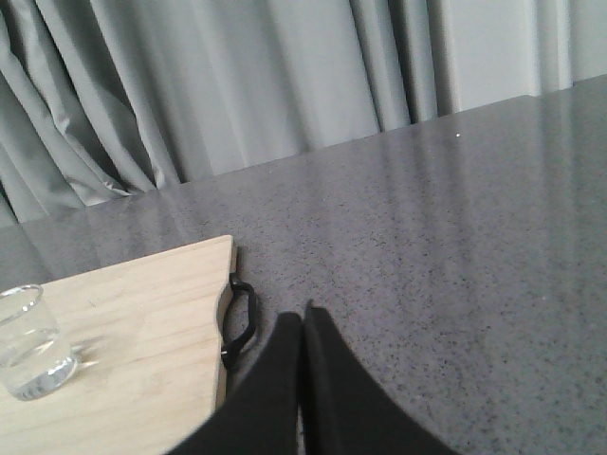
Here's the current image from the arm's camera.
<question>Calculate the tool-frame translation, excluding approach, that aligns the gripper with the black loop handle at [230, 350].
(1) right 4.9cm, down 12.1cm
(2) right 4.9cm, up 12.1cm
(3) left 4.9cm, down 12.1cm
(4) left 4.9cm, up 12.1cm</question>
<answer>3</answer>
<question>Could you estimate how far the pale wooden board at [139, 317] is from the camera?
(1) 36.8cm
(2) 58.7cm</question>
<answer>1</answer>
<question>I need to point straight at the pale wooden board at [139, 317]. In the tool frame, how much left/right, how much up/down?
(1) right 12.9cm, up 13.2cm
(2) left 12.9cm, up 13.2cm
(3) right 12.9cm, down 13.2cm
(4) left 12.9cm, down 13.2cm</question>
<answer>4</answer>
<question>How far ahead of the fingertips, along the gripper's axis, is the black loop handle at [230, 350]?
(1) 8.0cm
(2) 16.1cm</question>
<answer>2</answer>
